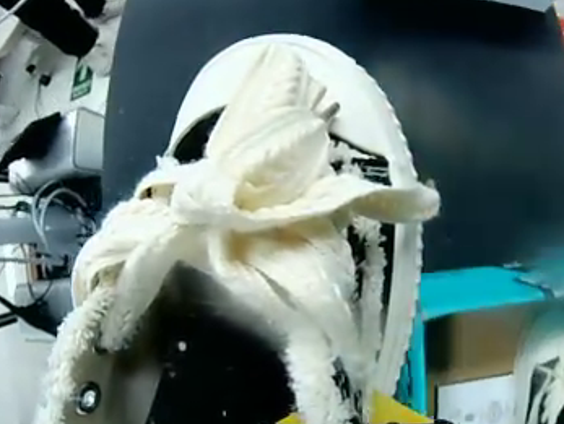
what is distance of the point at <239, 28> to the camera
In inches, please.
Roughly 17 inches.

what is distance of the point at <490, 64> to the camera
In inches, please.
Roughly 14 inches.

what is distance of the point at <516, 301> to the camera
In inches, please.
Roughly 8 inches.

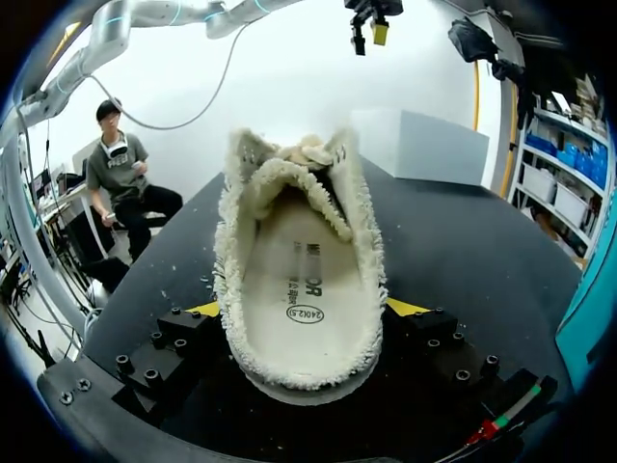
what is distance of the point at <431, 128> to the camera
In inches, please.
Roughly 13 inches.

what is distance of the point at <329, 281> to the camera
In inches, please.
Roughly 4 inches.

what is distance of the insole at pixel <288, 242> to the camera
In inches, please.
Roughly 5 inches.

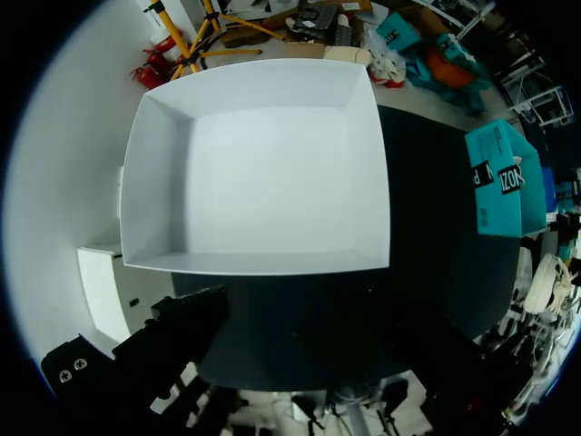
what is distance of the point at <245, 264> to the camera
In inches, please.
Roughly 10 inches.

what is distance of the open white box at pixel <263, 173> to the camera
In inches, please.
Roughly 13 inches.

what is distance of the point at <387, 237> to the camera
In inches, please.
Roughly 8 inches.

